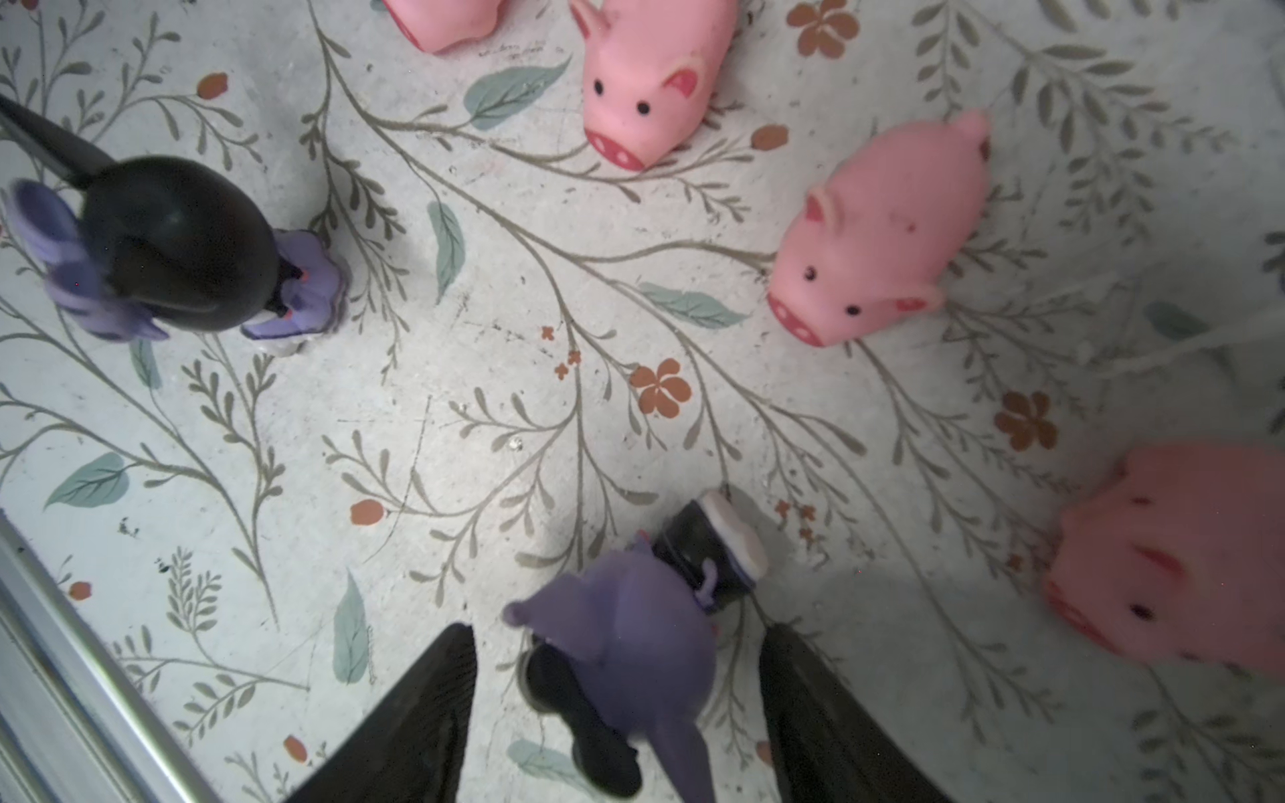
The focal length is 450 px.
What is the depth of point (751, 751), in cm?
11.6
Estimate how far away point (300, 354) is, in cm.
13.5
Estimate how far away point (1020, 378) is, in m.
0.108
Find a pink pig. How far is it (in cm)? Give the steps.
Position in the image: (881, 229)
Edge pixels: (808, 191), (955, 253)
Apparent size = sqrt((955 - 808)^2 + (253 - 191)^2) = 160 px
Physical size ≈ 3.3 cm
Distance from the camera = focal length * physical size / apparent size = 450 * 3.3 / 160 = 9.3 cm
